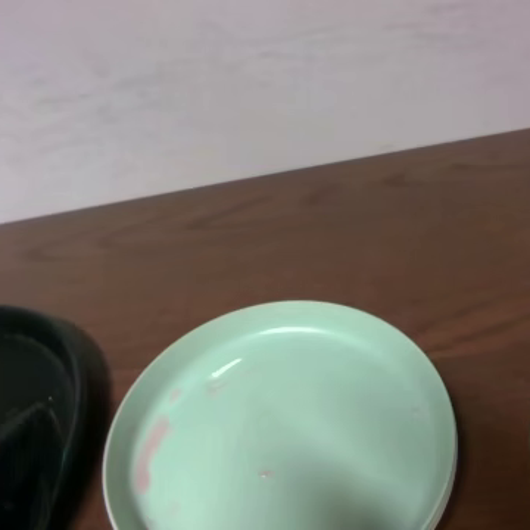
Prompt: How far does the hand have to reach forward to get level with the top plate @ x=287, y=420?
Response: 14 centimeters.

